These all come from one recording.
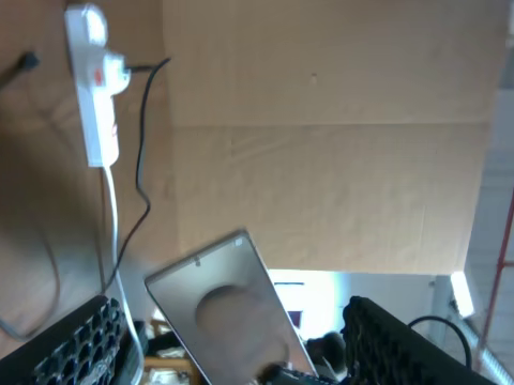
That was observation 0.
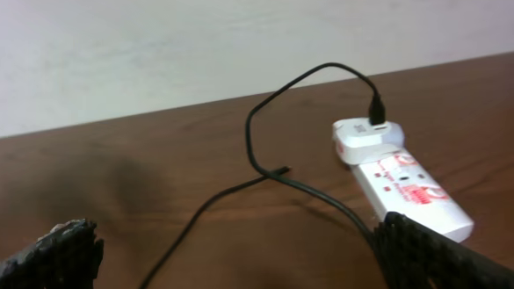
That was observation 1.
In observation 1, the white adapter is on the right.
